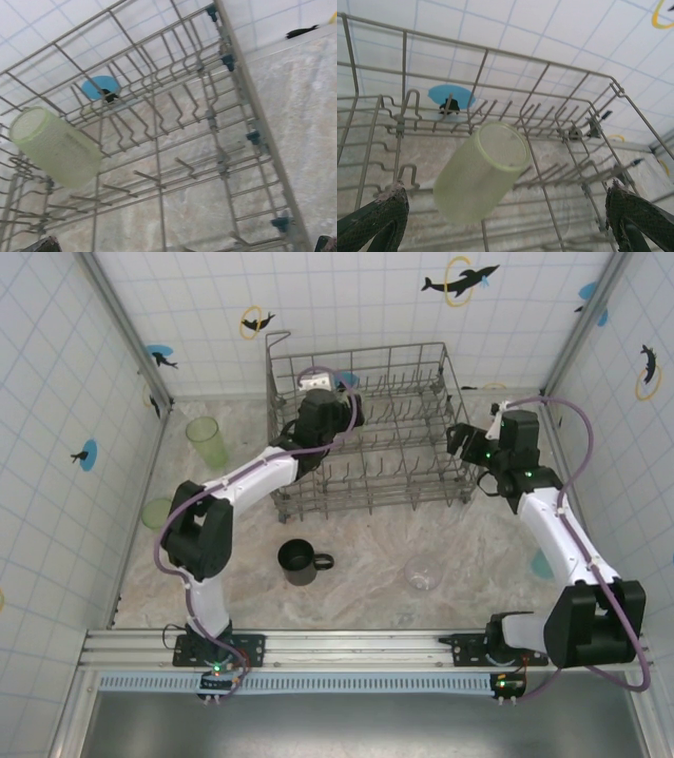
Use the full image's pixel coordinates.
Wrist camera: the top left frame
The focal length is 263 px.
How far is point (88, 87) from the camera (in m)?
0.545
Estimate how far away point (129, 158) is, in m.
0.446
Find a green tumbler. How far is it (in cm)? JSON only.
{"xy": [54, 146], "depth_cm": 33.0}
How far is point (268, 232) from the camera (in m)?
0.299
